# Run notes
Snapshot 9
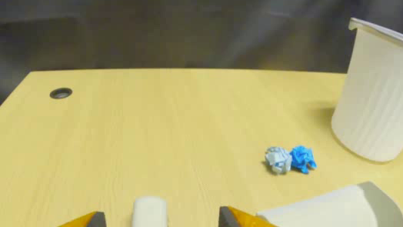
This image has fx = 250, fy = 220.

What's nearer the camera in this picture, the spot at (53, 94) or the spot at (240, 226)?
spot at (240, 226)
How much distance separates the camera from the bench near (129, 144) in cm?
40.8
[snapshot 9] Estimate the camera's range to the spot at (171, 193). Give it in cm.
33.0
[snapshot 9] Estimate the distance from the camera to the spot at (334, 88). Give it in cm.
75.7
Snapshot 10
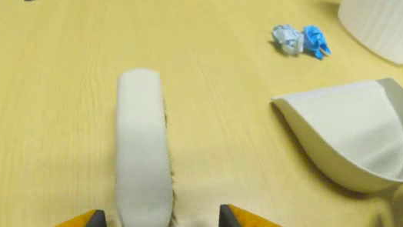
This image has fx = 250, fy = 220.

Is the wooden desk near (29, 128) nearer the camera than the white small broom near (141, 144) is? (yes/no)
No.
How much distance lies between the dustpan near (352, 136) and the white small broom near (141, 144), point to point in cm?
22.6
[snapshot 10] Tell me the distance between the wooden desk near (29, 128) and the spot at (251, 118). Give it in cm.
22.9
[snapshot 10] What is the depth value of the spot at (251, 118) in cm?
25.3
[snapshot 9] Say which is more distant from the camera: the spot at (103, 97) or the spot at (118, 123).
spot at (103, 97)
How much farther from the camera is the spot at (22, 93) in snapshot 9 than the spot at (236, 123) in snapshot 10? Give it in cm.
25.8
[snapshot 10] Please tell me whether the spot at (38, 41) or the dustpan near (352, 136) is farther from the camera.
spot at (38, 41)
